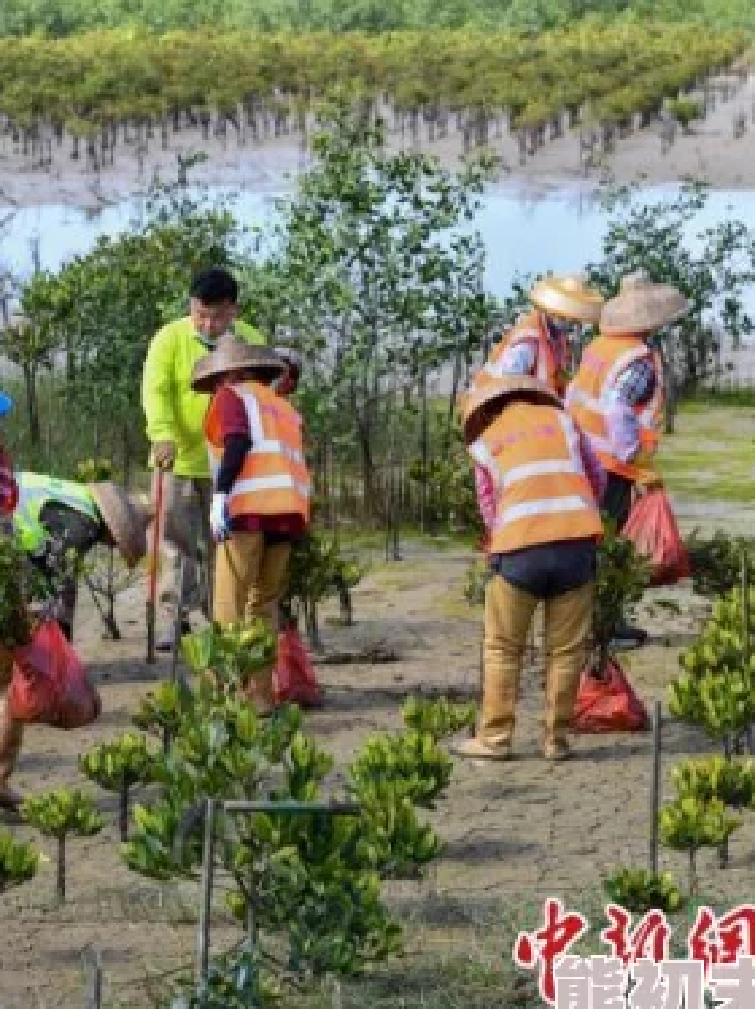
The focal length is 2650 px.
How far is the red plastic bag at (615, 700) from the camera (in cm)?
1026.6
